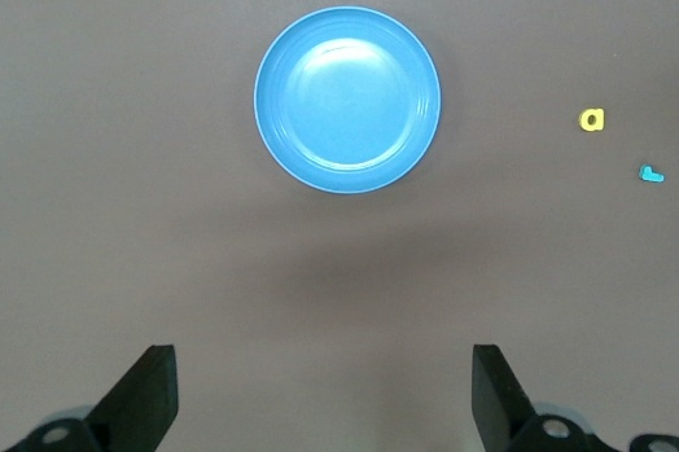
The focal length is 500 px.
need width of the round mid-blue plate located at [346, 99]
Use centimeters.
19.6 cm.
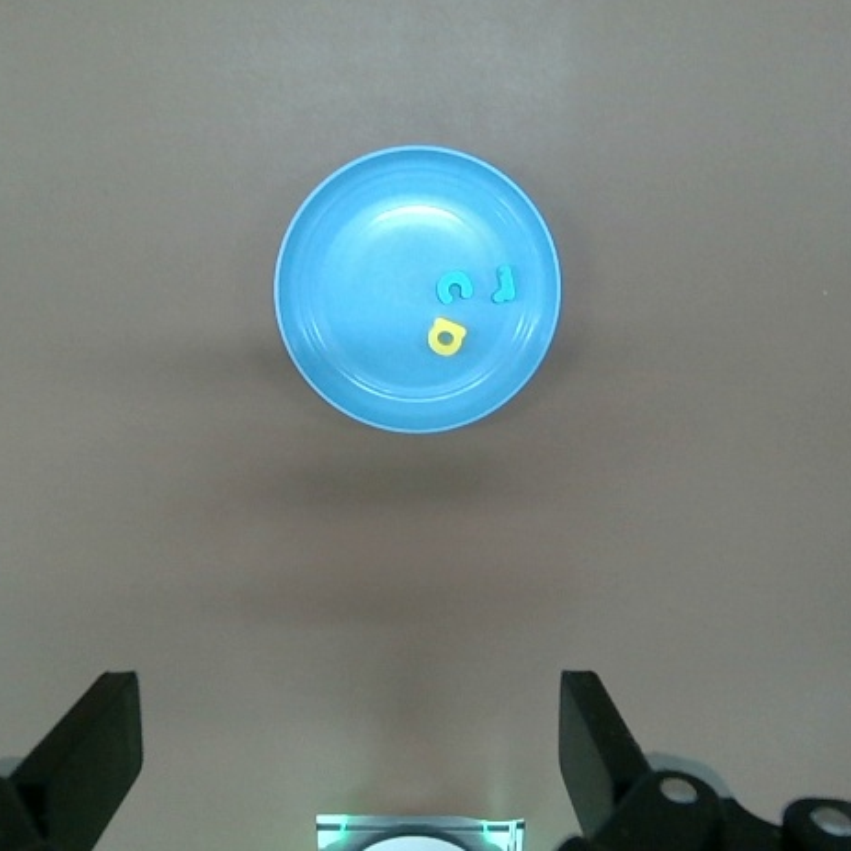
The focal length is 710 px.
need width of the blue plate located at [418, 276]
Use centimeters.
19.7 cm.
